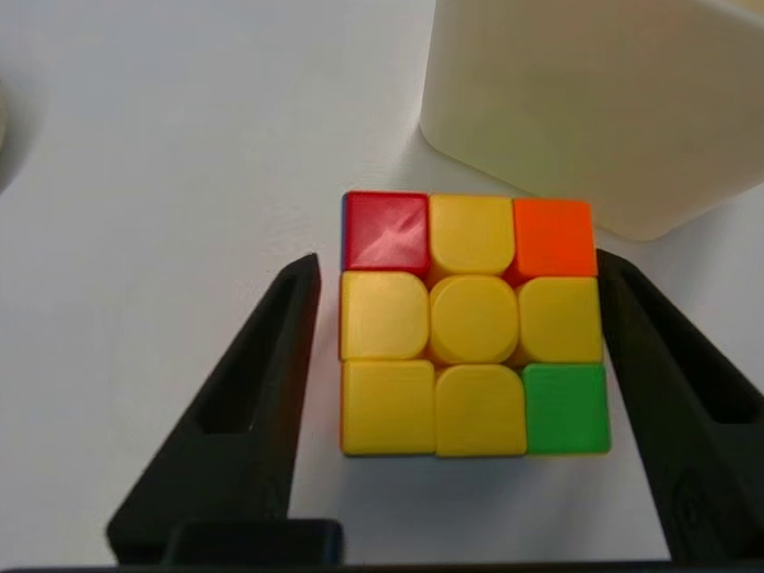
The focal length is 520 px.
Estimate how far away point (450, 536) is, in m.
0.149
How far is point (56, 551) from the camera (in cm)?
13.9
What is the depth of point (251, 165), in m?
0.169
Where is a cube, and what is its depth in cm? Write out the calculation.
Pixel: (563, 387)
Edge pixels: (565, 364), (568, 453)
Span in pixels = sqrt((568 - 565)**2 + (453 - 364)**2) = 89 px
True span ~ 1.7 cm
Depth = focal length * true span / span in pixels = 520 * 1.7 / 89 = 9.9 cm
